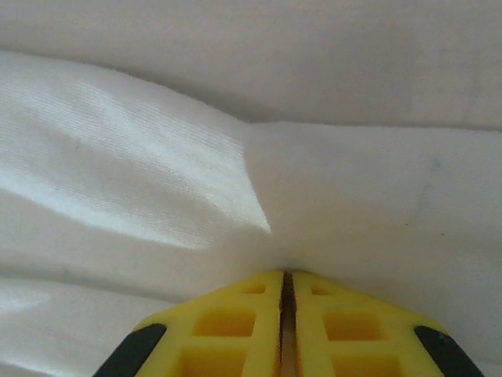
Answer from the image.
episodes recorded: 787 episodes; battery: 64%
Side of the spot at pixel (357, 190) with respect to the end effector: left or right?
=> right
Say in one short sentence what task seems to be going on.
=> The gripper seems to be handling or smoothing a piece of white cloth.
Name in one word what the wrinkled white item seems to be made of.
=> Fabric
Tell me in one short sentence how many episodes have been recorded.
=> 787 episodes have been recorded.
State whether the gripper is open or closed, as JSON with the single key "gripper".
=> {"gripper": "closed"}
